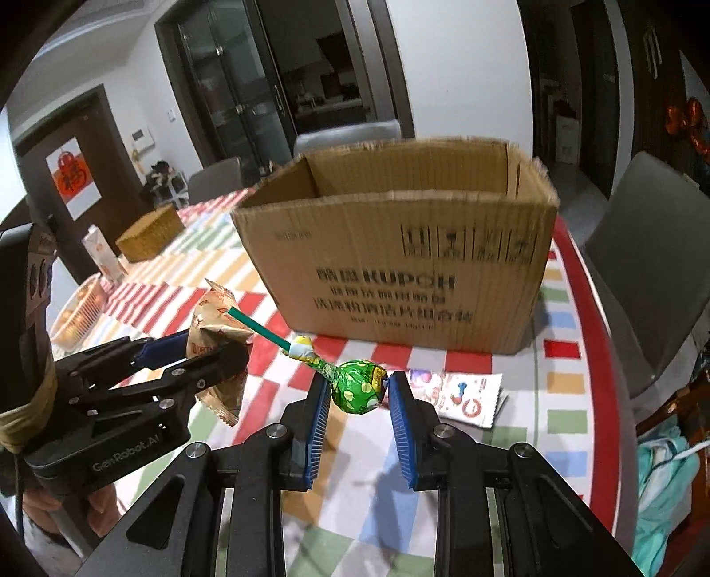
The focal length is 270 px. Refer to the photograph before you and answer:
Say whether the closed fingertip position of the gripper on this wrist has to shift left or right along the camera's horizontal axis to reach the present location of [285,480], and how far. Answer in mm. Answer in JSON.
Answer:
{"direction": "left", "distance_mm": 22}

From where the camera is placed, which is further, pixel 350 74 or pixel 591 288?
pixel 350 74

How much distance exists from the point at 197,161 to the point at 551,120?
12.159ft

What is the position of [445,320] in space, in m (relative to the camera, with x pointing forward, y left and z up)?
(0.205, -0.067, -0.012)

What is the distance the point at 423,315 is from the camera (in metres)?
0.21

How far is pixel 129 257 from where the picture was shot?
0.66 m

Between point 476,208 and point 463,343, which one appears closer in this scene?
point 476,208

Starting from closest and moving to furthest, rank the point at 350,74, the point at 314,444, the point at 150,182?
the point at 314,444
the point at 150,182
the point at 350,74

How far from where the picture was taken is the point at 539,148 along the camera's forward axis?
98.73 inches

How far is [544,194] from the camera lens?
0.13 metres

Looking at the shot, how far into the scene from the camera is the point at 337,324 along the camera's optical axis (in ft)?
0.84

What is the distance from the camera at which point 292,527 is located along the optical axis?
154 millimetres

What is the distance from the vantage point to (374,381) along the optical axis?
0.11 metres

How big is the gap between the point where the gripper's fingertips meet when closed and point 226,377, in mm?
75

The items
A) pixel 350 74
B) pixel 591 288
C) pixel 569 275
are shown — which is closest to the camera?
pixel 591 288

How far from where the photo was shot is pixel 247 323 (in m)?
0.12

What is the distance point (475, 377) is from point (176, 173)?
2.47 metres

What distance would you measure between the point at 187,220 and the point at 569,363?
1.01 m

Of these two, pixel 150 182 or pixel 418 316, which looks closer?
pixel 418 316

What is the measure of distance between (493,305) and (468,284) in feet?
0.09

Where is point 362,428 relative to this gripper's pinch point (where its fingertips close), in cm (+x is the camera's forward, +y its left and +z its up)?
(7.8, -0.1, -6.3)

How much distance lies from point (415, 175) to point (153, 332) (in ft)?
1.50

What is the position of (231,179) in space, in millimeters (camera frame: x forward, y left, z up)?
(820, 452, 446)

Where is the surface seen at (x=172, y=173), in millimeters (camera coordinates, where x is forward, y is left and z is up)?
(1662, 1523, 1077)

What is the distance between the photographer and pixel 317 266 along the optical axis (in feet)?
0.66

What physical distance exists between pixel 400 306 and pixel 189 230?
0.74 meters

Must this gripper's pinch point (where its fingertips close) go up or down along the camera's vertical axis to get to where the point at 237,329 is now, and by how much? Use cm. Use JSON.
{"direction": "up", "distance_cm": 2.3}
